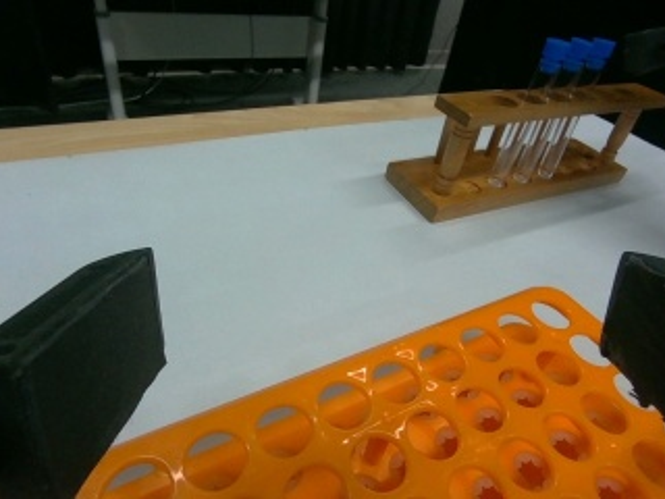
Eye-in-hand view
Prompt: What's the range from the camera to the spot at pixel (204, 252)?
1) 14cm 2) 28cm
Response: 2

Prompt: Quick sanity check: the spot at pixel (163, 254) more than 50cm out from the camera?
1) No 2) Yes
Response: 1

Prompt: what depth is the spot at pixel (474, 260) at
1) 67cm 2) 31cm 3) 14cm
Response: 2

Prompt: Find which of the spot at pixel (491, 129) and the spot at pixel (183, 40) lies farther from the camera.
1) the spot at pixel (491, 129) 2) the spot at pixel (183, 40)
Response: 2

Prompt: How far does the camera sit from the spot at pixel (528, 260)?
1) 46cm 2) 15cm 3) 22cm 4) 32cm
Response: 4

